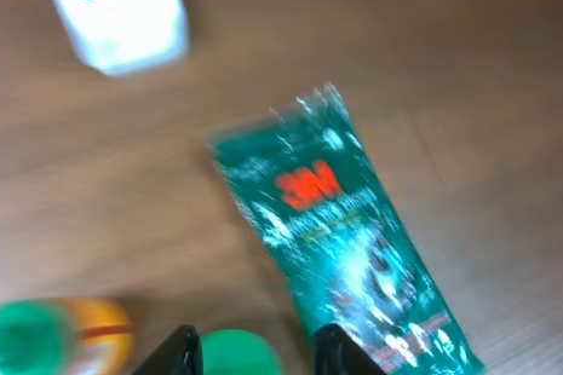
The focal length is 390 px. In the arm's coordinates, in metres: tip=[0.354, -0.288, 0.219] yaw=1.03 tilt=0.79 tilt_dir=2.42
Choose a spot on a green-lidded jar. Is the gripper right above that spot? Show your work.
Green-lidded jar: pixel (241, 363)
Where the gripper would land: (215, 338)
Error right in the picture ~ 0.016 m
Error up in the picture ~ -0.014 m
Picture right, in the arm's axes = (cos(yaw), sin(yaw)) = (cos(1.03), sin(1.03)) = (0.515, 0.857)
Picture up, in the arm's axes = (-sin(yaw), cos(yaw)) = (-0.857, 0.515)
Move = error right * picture right + error up * picture up = 0.016 * (0.515, 0.857) + (-0.014) * (-0.857, 0.515) = (0.020, 0.007) m
New position = tip + move = (0.354, -0.288) + (0.020, 0.007) = (0.374, -0.281) m
Length of the move = sqrt(0.020**2 + 0.007**2) = 0.021 m
Lined up (within 0.02 m)? 0.021 >= 0.02, so no
